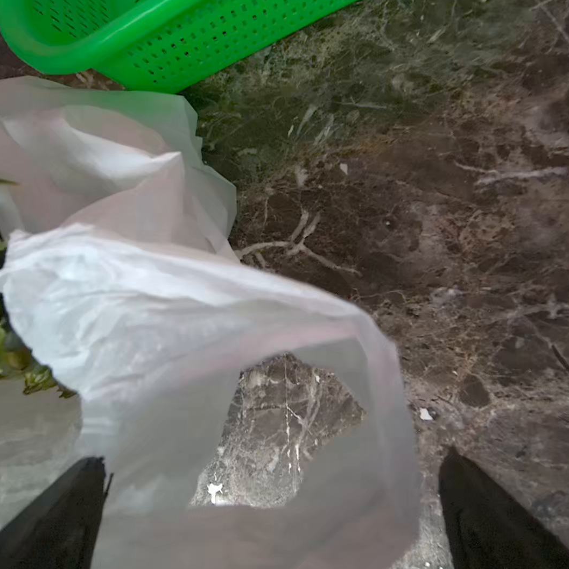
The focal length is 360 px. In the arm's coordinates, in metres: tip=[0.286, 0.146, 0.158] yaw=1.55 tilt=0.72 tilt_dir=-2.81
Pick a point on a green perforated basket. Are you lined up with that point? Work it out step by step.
Green perforated basket: at (153, 10)
Spot straight below the gripper: (338, 402)
Offset right in the image ≈ -0.079 m
Offset up in the image ≈ 0.196 m
Image right, in the arm's axes = (cos(yaw), sin(yaw)) = (cos(1.55), sin(1.55)) = (0.021, 1.000)
Image up, in the arm's axes = (-sin(yaw), cos(yaw)) = (-1.000, 0.021)
Move = offset right × image right + offset up × image up = -0.079 × (0.021, 1.000) + 0.196 × (-1.000, 0.021) = (-0.198, -0.075) m
Goal = tip + move = (0.286, 0.146) + (-0.198, -0.075) = (0.088, 0.071) m
Distance to move = √((-0.198)² + (-0.075)²) = 0.212 m
Lined up (within 0.02 m)? 0.212 ≥ 0.02, so no
